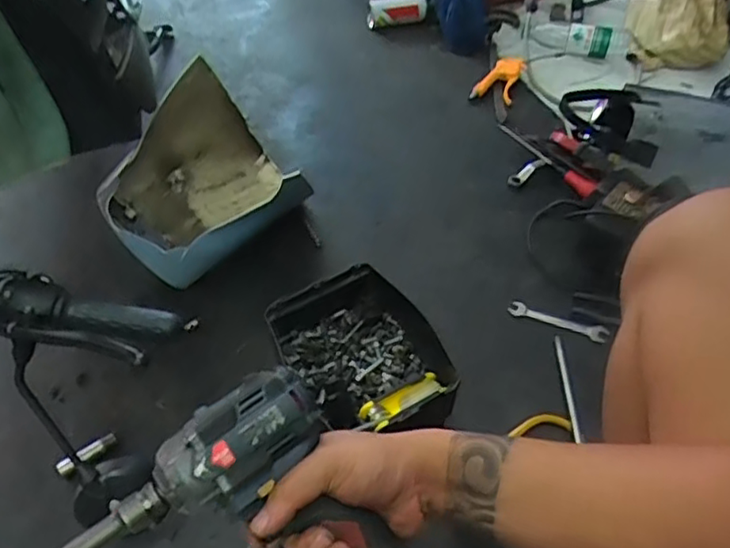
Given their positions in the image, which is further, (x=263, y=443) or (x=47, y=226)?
(x=47, y=226)

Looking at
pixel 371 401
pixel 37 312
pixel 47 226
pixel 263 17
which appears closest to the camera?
pixel 37 312

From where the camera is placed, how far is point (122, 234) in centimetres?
92.8

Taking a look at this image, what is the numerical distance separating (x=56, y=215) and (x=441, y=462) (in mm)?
974

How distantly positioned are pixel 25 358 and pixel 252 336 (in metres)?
0.345

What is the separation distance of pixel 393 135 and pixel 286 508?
38.59 inches

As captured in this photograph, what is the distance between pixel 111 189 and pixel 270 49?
2.067ft

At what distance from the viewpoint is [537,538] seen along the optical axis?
0.415 m

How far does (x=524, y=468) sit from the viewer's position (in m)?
0.425

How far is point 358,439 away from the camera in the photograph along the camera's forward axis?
17.35 inches

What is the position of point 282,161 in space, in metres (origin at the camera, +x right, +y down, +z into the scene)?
(-0.163, -0.220, 1.242)

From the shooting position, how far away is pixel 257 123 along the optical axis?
123.3 cm

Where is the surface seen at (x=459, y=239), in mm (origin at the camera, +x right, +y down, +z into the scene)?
(160, -58, 1070)

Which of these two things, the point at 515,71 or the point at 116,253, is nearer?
the point at 116,253

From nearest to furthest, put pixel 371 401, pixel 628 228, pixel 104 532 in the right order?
pixel 104 532 → pixel 371 401 → pixel 628 228

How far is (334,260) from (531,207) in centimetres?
38.5

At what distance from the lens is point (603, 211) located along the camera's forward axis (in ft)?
3.100

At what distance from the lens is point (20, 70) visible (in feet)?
2.201

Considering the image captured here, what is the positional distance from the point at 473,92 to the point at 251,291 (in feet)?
2.151

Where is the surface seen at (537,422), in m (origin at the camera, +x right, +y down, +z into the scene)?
(0.237, 0.204, 0.869)

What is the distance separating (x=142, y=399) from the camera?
34.79 inches

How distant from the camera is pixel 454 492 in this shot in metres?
0.441

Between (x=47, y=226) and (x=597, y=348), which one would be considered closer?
(x=597, y=348)
